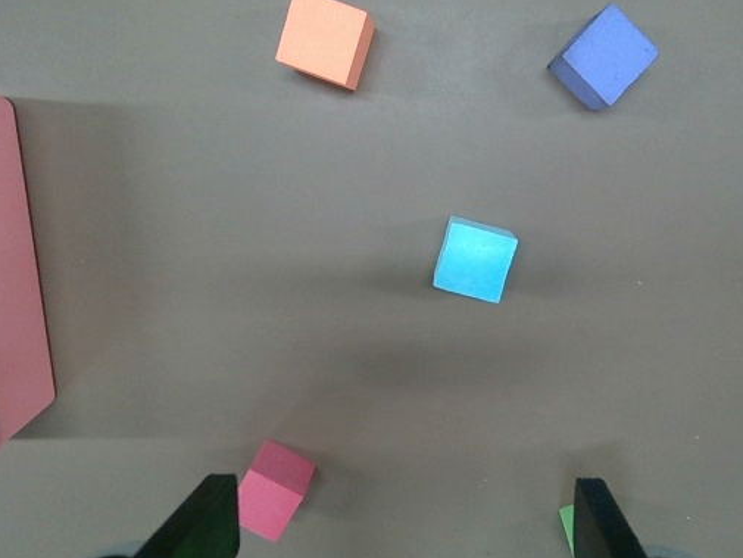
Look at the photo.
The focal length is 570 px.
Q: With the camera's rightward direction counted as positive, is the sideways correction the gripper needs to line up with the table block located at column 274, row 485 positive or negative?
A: Negative
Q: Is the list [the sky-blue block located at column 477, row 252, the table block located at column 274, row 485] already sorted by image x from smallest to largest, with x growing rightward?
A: No
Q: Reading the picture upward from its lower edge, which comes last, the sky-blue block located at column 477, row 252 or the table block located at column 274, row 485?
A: The sky-blue block
